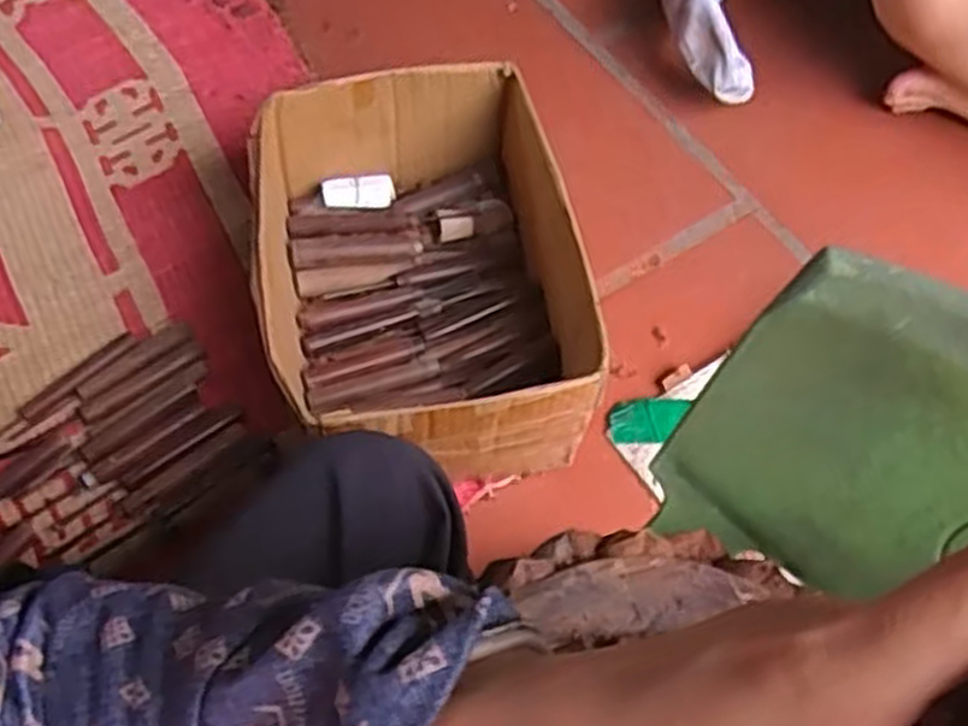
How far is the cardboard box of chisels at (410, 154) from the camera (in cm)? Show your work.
Edges: (455, 63), (455, 481)
Physical size: about 34.9 cm
Apparent size = 481 - 63 = 418 px
Focal length: about 940 px
Distance = focal length * physical size / apparent size = 940 * 34.9 / 418 = 78.5 cm
